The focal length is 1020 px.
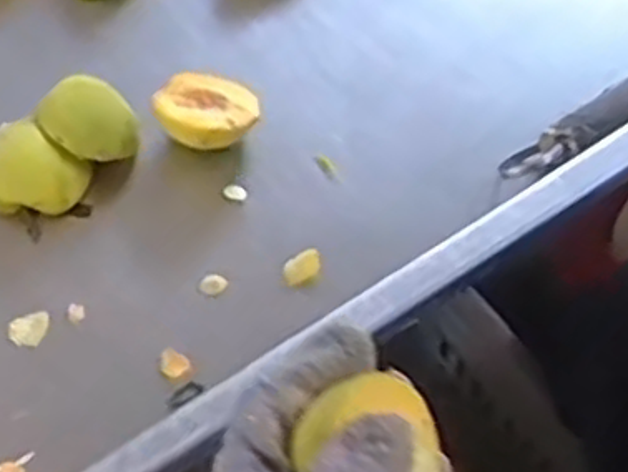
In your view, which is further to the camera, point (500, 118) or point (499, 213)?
point (500, 118)

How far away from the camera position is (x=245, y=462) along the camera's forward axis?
33.5cm

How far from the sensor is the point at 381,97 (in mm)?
615

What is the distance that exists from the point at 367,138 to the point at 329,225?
6.3 centimetres

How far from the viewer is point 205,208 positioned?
0.58 m

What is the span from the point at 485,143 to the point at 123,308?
22.7cm

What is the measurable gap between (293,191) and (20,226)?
0.15 meters

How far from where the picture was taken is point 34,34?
0.64 metres

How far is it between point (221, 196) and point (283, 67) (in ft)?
0.32

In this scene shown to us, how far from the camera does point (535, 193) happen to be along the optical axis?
1.722 ft

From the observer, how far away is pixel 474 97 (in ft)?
2.02

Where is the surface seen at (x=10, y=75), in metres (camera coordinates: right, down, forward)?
(-0.183, -0.097, 0.624)

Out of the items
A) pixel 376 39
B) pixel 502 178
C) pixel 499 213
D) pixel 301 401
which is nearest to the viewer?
pixel 301 401

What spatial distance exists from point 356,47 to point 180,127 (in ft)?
0.44

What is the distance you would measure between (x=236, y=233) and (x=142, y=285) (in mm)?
61

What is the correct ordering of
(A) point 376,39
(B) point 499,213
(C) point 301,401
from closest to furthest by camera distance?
(C) point 301,401, (B) point 499,213, (A) point 376,39

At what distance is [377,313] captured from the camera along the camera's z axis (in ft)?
1.59

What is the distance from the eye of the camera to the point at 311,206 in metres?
0.58

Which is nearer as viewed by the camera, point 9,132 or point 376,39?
point 9,132

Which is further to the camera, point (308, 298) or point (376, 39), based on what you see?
point (376, 39)

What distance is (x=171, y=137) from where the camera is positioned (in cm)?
58.2

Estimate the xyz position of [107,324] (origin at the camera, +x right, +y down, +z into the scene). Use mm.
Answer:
(-109, 47, 540)

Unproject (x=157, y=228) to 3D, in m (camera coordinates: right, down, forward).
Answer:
(-0.088, -0.004, 0.574)
